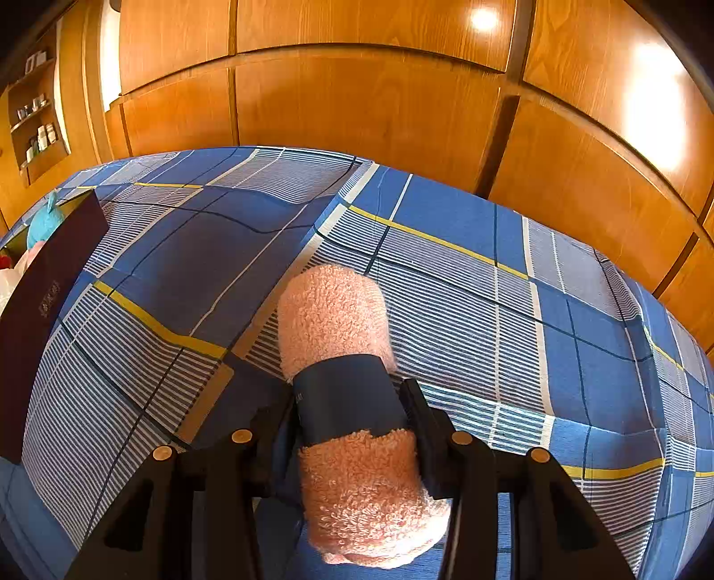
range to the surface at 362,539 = 63 millimeters
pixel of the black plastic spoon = Black plastic spoon not visible
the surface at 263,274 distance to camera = 167 millimeters
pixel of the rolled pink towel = 330,312
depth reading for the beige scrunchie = Beige scrunchie not found
